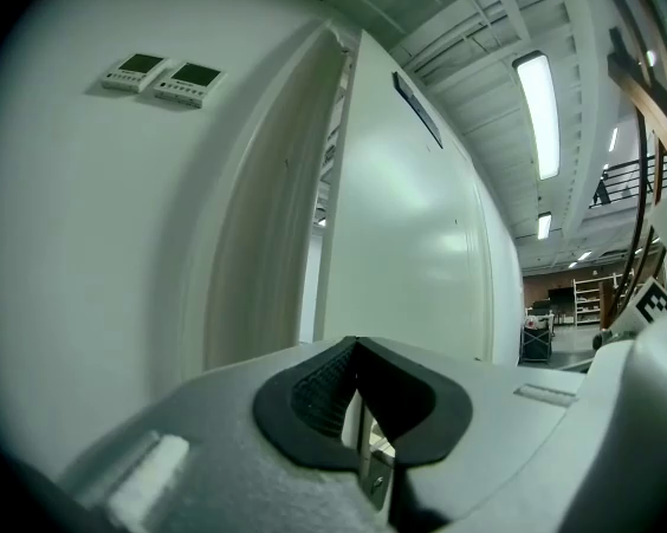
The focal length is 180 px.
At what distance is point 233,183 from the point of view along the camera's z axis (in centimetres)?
17.3

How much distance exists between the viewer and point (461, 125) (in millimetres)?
941

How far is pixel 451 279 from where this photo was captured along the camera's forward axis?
0.370m

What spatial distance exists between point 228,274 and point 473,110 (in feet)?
5.582

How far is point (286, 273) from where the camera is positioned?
7.81 inches

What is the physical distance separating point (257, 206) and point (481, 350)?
3.008 ft

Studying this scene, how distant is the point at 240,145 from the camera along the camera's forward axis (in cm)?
17.7

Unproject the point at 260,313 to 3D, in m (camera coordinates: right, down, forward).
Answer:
(-0.077, 0.050, 0.182)

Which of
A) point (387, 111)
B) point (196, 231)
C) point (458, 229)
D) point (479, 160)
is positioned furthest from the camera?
point (479, 160)

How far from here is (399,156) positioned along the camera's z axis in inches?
10.41

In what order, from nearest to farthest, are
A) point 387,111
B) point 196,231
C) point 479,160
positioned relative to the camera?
point 196,231 → point 387,111 → point 479,160

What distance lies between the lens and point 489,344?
0.607m

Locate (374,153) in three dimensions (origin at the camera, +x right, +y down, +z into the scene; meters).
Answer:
(0.056, -0.162, 0.220)

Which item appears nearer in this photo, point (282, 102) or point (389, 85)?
point (282, 102)

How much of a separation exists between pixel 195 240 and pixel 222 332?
9.3 centimetres

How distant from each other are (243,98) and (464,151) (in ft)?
3.731

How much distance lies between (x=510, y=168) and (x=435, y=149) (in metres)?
1.797

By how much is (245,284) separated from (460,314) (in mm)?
495

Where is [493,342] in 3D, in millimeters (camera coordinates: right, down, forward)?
(742, 381, 627)

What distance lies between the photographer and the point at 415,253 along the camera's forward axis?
0.268 meters

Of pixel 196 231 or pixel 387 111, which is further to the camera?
pixel 387 111

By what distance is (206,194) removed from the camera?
159 millimetres
